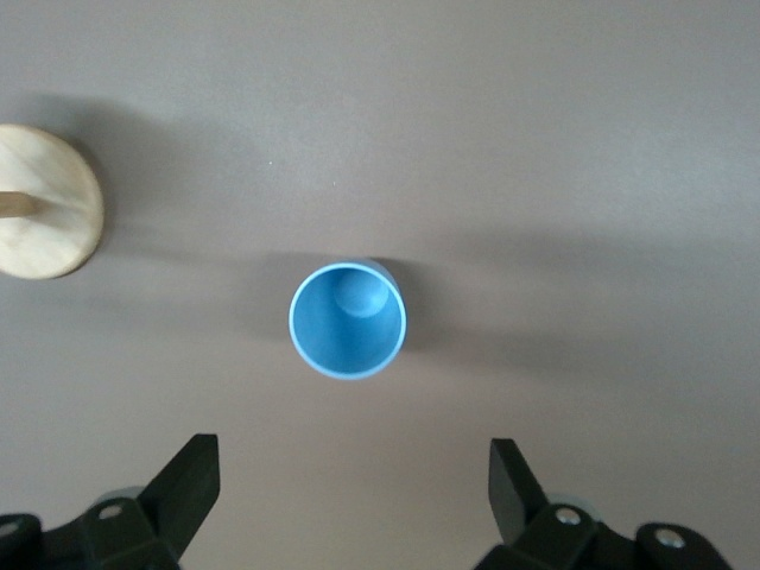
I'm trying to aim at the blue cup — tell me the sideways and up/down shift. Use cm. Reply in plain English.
The sideways and vertical offset from the gripper's axis to the blue cup is 2.3 cm left and 2.4 cm up.
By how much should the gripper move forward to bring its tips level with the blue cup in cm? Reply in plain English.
The axial distance from the jaws to the blue cup is 25.3 cm.
